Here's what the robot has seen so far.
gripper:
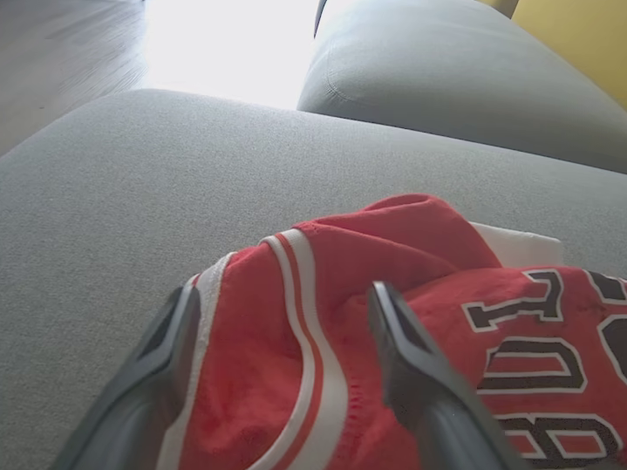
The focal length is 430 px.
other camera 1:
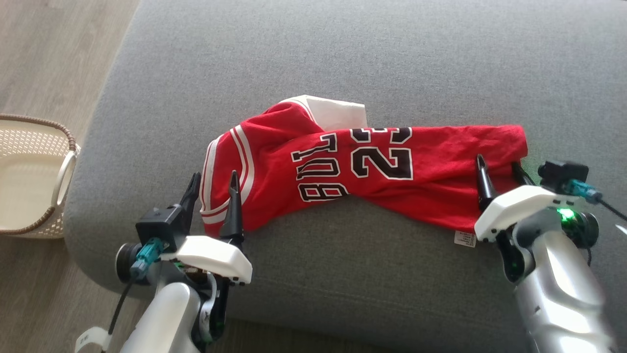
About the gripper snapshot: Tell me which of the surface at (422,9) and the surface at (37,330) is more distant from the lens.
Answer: The surface at (422,9).
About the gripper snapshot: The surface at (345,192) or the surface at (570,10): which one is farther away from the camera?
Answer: The surface at (570,10).
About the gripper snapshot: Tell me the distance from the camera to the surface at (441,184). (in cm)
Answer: 35.8 cm.
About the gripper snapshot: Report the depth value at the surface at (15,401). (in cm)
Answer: 17.3 cm.
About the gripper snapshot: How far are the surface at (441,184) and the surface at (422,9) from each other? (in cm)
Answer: 85.5 cm.
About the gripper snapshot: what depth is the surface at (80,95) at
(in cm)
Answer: 114.1 cm.
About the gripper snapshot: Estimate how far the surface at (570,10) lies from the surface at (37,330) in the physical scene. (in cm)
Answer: 128.5 cm.
